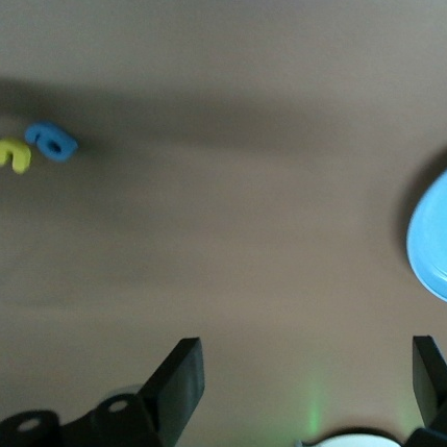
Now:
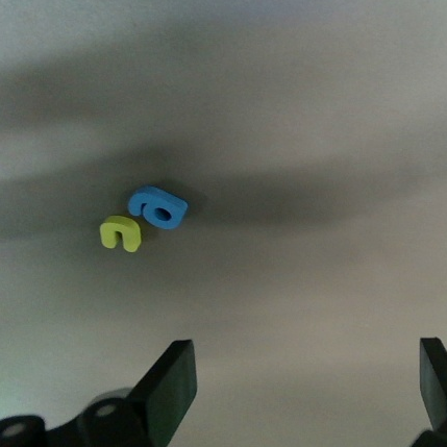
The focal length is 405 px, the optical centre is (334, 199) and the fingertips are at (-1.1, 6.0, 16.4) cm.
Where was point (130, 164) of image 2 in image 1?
[34, 99]
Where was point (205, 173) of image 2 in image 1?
[101, 121]
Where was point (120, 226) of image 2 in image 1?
[13, 148]
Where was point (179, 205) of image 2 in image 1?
[70, 143]
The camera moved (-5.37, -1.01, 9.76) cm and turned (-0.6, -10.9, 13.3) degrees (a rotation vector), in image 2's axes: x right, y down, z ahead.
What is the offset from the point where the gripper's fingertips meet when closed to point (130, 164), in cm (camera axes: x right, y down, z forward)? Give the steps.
Match in image 1: (34, 99)
Lens distortion: small
With the camera's turn undone = (34, 99) rotated by (0.6, 10.9, -13.3) degrees = (126, 162)
Shift in x = 126 - 130 = -4 px, too small to triangulate
Estimated depth ~ 24.3 cm
Right of the camera = (x - centre x) * depth / focal length = (130 - 334) * 24.3 / 405 = -12.2 cm
Down from the camera = (y - centre y) * depth / focal length = (164 - 199) * 24.3 / 405 = -2.1 cm
Offset = (right, down, depth) - fingertips = (-12.2, -2.1, 24.3) - (-1.1, 6.0, 16.4) = (-11.1, -8.1, 7.9) cm
Between the fingers? no
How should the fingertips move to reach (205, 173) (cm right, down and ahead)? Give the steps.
Match in image 1: (101, 121)
Lens distortion: small, but the shift is too small to rely on once the turn is undone
Estimated depth ~ 24.6 cm
Right of the camera = (x - centre x) * depth / focal length = (205 - 334) * 24.6 / 405 = -7.8 cm
Down from the camera = (y - centre y) * depth / focal length = (173 - 199) * 24.6 / 405 = -1.6 cm
Offset = (right, down, depth) - fingertips = (-7.8, -1.6, 24.6) - (-1.1, 6.0, 16.4) = (-6.7, -7.6, 8.2) cm
Between the fingers? no
